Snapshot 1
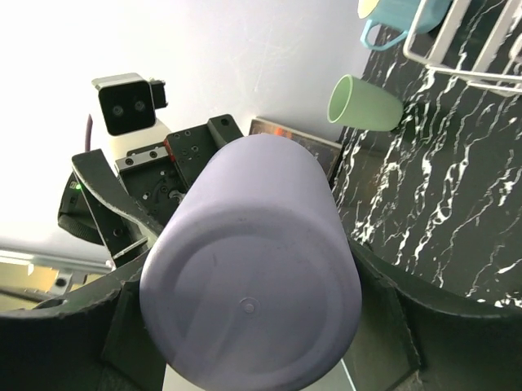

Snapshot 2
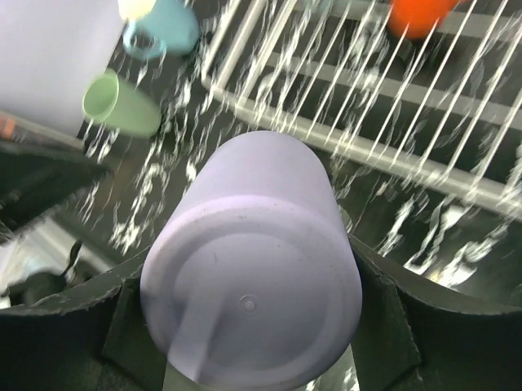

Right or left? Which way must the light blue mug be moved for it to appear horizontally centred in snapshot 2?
right
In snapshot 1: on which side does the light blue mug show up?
right
